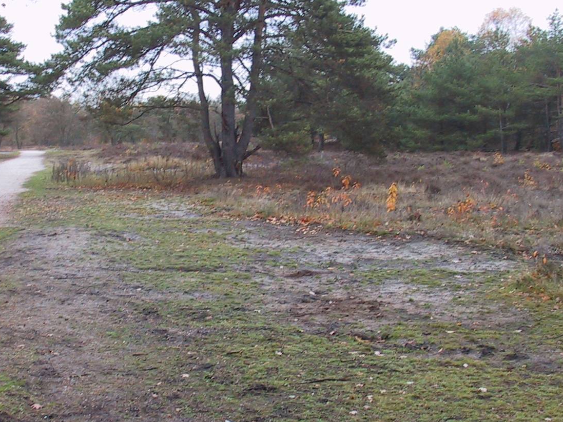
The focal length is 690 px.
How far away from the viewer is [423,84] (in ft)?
165

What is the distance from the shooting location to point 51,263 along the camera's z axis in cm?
945

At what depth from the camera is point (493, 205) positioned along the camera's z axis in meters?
14.0

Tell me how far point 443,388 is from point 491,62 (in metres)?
48.2

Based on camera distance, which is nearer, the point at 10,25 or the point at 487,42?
the point at 10,25

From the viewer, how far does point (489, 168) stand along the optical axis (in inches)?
1099

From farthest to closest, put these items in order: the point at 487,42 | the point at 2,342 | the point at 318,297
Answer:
the point at 487,42 → the point at 318,297 → the point at 2,342

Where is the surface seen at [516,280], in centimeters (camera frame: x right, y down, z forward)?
(252, 74, 780)

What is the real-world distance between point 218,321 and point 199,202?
37.7 feet

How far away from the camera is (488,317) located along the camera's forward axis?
6.65 m

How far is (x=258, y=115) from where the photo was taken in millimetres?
23270

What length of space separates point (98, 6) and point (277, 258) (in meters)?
12.8

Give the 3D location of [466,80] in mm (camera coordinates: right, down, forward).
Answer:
(11814, -8436, 45565)

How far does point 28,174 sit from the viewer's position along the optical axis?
102ft

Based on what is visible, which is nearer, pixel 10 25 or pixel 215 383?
pixel 215 383

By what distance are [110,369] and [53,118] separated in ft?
241

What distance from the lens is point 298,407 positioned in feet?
15.2

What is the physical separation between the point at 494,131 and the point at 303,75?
2670 cm

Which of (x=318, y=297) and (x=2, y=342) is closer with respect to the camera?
(x=2, y=342)

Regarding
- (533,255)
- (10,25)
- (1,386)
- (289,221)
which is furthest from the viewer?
(10,25)

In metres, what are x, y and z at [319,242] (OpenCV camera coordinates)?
(0.59, 0.50, 11.25)

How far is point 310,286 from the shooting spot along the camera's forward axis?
807 cm

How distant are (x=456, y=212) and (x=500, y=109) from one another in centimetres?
3507
